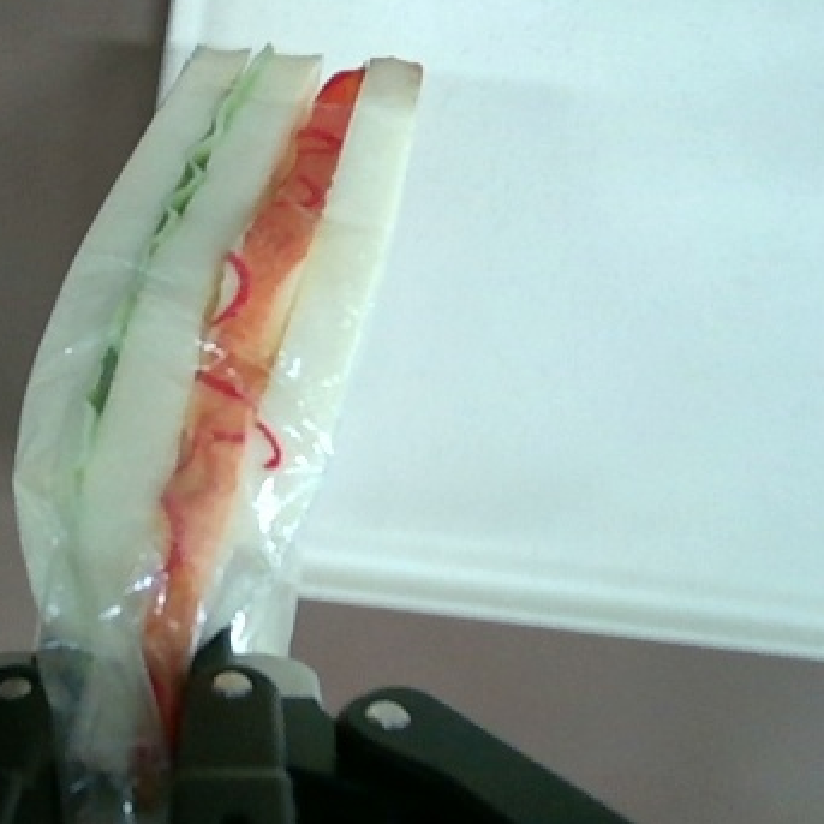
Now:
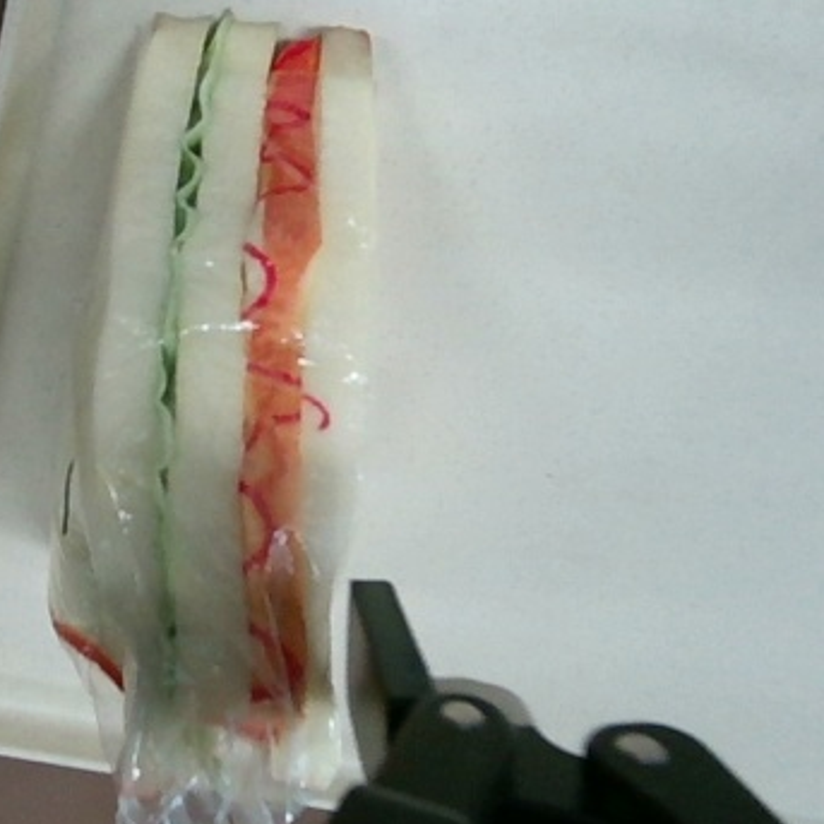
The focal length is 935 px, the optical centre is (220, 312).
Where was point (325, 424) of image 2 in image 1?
moved
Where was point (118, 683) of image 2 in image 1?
moved
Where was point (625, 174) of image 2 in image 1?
[699, 27]
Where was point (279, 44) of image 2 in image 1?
moved
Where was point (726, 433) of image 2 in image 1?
[809, 251]
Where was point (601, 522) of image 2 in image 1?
[703, 342]
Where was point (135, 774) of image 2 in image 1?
moved
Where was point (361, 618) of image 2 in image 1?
on the gripper
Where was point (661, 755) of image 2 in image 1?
on the gripper
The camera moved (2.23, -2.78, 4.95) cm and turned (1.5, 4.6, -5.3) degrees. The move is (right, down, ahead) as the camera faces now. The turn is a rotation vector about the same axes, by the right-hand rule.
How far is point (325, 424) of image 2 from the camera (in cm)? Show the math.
In image 1: it moved, so can't triangulate
Depth by eye ≈ 15.6 cm
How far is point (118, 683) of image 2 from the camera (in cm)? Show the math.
In image 1: it moved, so can't triangulate
Depth by eye ≈ 16.4 cm
